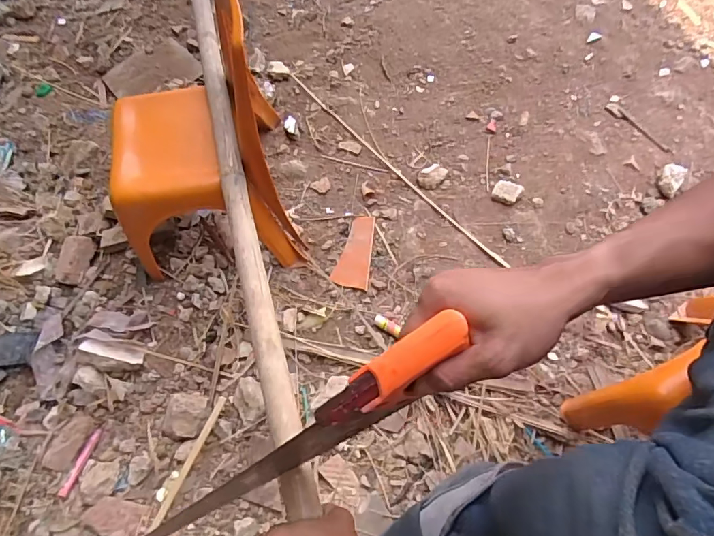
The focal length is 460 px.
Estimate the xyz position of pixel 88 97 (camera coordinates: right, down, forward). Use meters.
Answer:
(-0.651, -0.414, 1.102)

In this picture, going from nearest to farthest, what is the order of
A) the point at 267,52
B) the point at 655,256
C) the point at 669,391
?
the point at 655,256 → the point at 669,391 → the point at 267,52

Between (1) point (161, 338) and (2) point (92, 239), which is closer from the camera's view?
(1) point (161, 338)

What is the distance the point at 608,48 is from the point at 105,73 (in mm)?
1207

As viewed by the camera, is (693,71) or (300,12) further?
(300,12)

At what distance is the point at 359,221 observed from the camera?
2.935 ft

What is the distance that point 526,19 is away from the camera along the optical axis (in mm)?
1117

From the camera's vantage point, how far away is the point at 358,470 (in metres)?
0.70

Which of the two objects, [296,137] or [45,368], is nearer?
[45,368]

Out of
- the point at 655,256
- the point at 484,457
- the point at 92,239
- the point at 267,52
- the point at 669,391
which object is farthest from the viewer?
the point at 267,52

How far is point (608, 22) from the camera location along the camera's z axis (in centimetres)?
108.6

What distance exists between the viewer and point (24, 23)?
117.5cm

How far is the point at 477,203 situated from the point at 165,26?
3.066 feet

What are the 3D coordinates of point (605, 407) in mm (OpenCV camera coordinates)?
(324, 182, 605)

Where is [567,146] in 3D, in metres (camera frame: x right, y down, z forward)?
(0.429, -0.249, 0.932)

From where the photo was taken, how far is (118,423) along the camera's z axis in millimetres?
753

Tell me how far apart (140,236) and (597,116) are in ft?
3.07

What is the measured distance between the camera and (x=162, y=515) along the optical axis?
0.67m

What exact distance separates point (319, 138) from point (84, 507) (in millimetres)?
766

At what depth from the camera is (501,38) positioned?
43.25 inches

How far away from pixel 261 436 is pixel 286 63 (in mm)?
846

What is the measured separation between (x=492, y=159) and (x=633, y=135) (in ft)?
0.96

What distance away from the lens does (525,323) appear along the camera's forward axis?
0.997 ft
